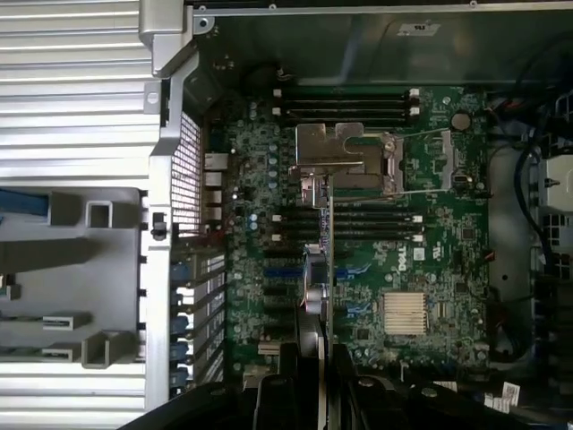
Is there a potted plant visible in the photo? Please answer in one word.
No
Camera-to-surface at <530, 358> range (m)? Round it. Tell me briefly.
Roughly 0.37 meters from the viewpoint.
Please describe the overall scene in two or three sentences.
The photo looks down into an open computer chassis containing a green circuit board with dark memory slots, expansion slots and a pale finned heat sink. A dark gripper reaches in from the bottom edge, and a metal bracket is visible near the upper middle. To the left of the chassis, a grey moulded tray rests on a ribbed metallic surface.
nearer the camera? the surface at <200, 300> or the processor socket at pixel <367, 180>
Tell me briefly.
The surface at <200, 300>.
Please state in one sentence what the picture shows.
The picture shows a gripper positioned over the green motherboard of an open computer, with a grey tray to the left.
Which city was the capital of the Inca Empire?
Cusco
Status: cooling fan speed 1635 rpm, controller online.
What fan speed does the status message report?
The reported fan speed is 1635 rpm.
